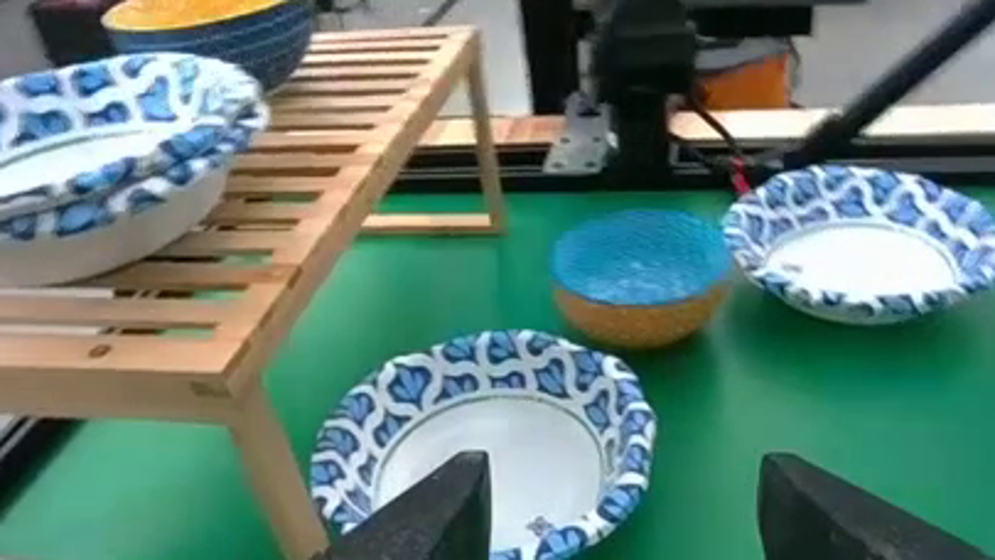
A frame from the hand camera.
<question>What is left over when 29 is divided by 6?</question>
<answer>The remainder is 5.</answer>
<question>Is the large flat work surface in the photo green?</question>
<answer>Yes, the large work surface is green.</answer>
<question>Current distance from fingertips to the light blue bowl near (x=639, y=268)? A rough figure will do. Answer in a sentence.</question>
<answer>The Euclidean distance from the gripper fingertips to the light blue bowl near (x=639, y=268) is 44 centimetres.</answer>
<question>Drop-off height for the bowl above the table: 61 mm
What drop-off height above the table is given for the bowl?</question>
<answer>The drop-off height given is 61 mm.</answer>
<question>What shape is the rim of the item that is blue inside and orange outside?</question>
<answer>Round</answer>
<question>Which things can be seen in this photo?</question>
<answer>There are several patterned bowls, a slatted wooden stand, dark gripper fingers and some black equipment in the background.</answer>
